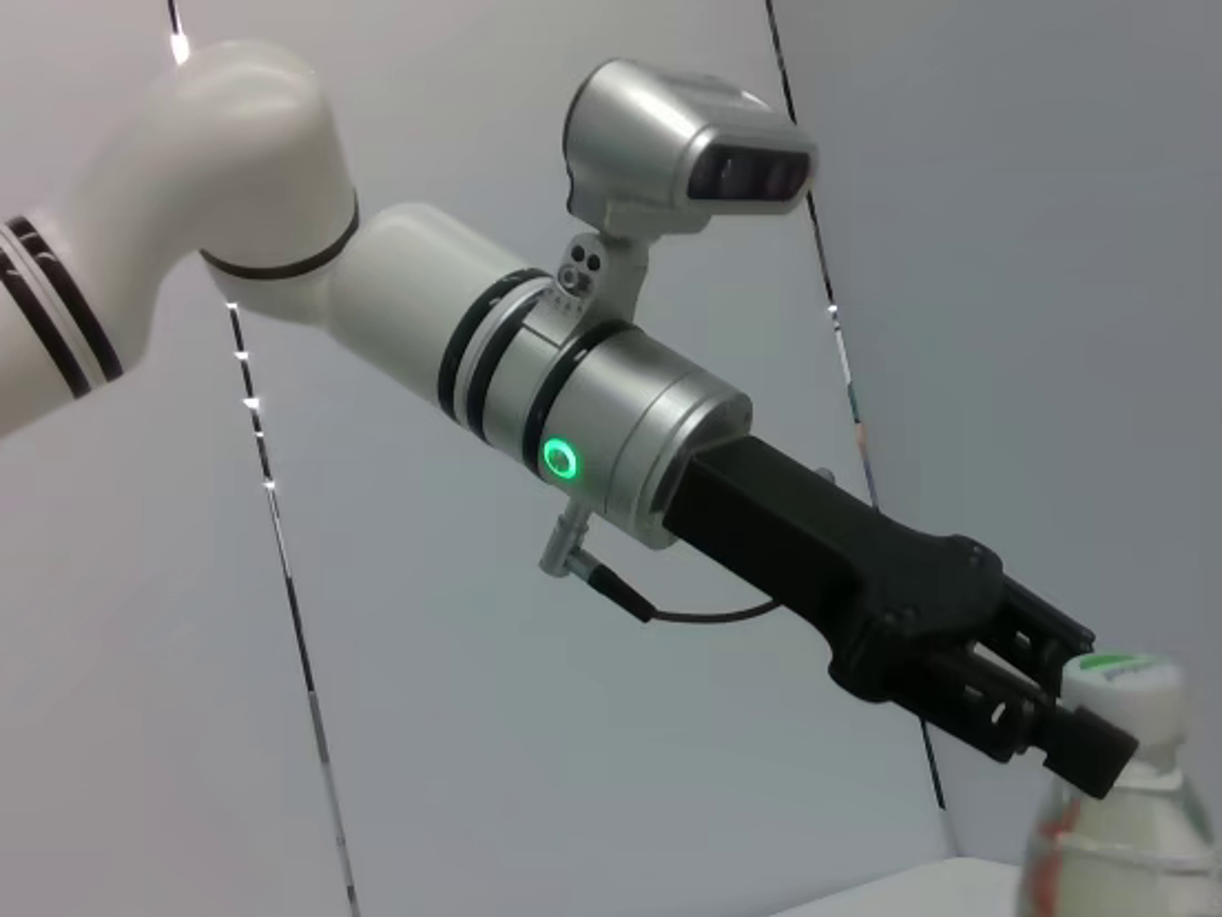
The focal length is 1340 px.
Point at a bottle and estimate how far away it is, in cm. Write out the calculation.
Location: (1116, 887)
Edges: (1026, 858), (1216, 858)
Size in pixels = 1216 - 1026 = 190 px
Actual size: about 5.8 cm
Distance = focal length * actual size / size in pixels = 1340 * 5.8 / 190 = 40.9 cm
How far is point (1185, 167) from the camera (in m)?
0.68
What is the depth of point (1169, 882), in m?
0.39
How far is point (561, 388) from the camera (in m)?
0.44
